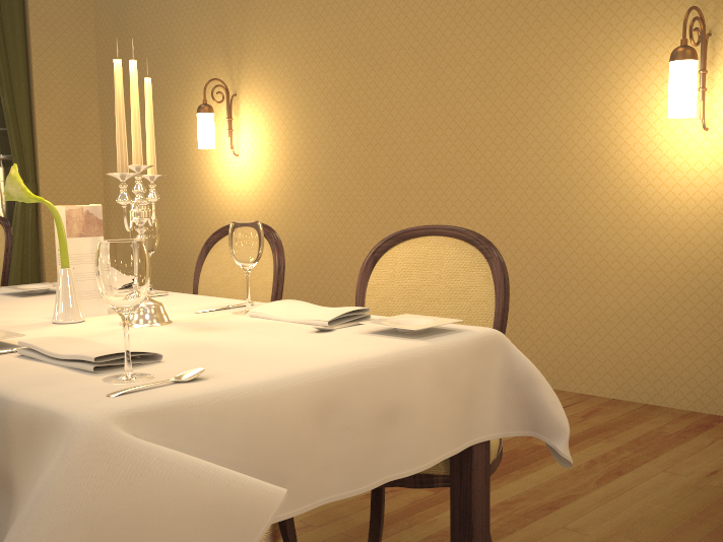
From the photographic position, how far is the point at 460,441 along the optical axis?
1.87 metres

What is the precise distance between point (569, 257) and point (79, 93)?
4.44 metres

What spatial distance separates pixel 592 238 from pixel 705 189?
1.95ft

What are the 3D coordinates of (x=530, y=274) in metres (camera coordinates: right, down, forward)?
(0.88, 0.02, 4.69)

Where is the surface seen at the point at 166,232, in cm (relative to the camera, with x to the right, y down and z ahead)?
(-149, -29, 685)

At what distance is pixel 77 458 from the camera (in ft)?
3.95

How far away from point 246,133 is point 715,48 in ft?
10.4

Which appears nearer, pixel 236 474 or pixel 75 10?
pixel 236 474

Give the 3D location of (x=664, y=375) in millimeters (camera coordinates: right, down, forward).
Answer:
(1427, 491, 4235)

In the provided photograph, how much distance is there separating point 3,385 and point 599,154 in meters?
3.49

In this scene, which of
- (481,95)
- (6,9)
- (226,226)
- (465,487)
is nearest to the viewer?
(465,487)

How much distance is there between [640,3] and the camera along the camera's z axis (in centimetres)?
418

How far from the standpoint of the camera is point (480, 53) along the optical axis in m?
4.79

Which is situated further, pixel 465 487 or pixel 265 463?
pixel 465 487

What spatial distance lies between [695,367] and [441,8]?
232 centimetres

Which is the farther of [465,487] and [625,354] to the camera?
[625,354]

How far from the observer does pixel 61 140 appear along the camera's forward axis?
23.3 ft

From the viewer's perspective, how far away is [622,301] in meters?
4.35

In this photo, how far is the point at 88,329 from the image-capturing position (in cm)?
202

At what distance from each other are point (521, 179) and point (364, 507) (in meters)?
2.28

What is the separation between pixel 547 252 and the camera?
4613mm

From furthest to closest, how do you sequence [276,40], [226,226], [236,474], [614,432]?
[276,40]
[614,432]
[226,226]
[236,474]

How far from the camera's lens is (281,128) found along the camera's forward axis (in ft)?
19.3
